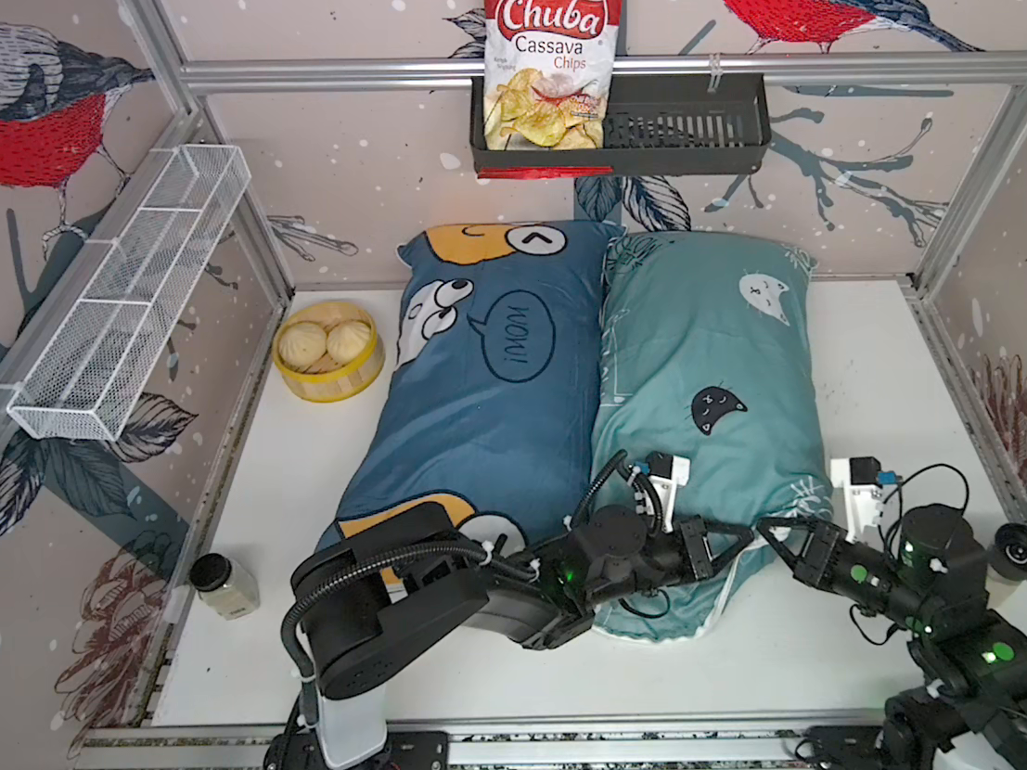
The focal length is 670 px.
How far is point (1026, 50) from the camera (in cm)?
94.3
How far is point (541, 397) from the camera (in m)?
0.91
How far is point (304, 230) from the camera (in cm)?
118.8
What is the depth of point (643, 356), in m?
0.94
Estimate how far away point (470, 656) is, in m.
0.85
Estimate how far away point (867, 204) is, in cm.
116.1
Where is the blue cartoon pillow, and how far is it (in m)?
(484, 412), 0.892 m
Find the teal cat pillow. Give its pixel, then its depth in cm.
(707, 352), 91.0 cm
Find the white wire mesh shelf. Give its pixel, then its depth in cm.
(71, 389), 70.6 cm
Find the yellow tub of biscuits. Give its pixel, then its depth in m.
(326, 352), 1.086 m
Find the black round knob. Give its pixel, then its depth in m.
(1018, 551), 0.789 m
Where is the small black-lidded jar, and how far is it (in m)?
(220, 582), 0.792 m
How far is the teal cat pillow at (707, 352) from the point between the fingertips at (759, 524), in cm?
24.1
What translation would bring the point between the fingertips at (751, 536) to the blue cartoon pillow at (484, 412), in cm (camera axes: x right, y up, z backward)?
-32.3, 13.1, -11.5
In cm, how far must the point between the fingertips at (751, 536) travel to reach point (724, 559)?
5.3
